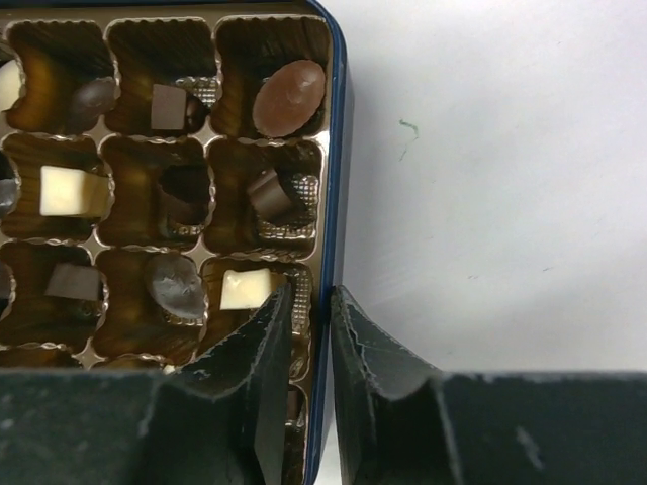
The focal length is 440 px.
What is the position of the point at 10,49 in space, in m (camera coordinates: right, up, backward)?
(-0.123, 0.076, -0.168)

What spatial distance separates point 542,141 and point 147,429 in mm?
199

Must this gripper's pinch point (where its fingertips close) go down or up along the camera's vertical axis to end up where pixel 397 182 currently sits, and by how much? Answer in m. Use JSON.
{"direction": "up", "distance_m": 0.044}

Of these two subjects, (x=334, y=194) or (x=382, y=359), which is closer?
(x=382, y=359)

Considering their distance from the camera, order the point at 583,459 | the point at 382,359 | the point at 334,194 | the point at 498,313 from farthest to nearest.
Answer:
the point at 498,313
the point at 334,194
the point at 382,359
the point at 583,459

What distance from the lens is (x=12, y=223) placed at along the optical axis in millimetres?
172

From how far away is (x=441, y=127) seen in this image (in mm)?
195

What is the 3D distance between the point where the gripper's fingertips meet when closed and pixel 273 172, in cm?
5.3

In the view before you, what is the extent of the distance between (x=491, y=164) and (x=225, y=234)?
118mm

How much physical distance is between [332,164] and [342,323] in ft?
0.20

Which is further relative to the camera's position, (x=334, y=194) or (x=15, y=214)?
(x=15, y=214)

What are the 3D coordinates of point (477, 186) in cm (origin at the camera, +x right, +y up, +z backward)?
(6.8, 2.5, -19.3)

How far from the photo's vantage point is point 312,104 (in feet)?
0.53

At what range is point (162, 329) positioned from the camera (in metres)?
0.18

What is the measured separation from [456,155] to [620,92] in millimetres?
71

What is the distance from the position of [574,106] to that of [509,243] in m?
0.06

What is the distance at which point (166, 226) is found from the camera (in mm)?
187

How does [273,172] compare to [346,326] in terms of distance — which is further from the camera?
[273,172]

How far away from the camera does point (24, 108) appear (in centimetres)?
17.3

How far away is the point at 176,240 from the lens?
0.19 metres

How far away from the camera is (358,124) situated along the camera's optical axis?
0.20 meters

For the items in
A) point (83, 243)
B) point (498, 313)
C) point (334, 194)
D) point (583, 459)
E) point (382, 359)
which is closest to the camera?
point (583, 459)

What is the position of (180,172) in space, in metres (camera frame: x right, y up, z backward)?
(-0.060, 0.030, -0.183)

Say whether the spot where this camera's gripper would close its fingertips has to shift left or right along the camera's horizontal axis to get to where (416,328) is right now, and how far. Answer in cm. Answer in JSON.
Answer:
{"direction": "right", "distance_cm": 4.6}

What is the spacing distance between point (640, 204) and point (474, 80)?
0.09m

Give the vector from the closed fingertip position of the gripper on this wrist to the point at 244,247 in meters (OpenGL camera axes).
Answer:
(-0.028, 0.015, -0.028)

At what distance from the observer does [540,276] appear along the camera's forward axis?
0.19 meters
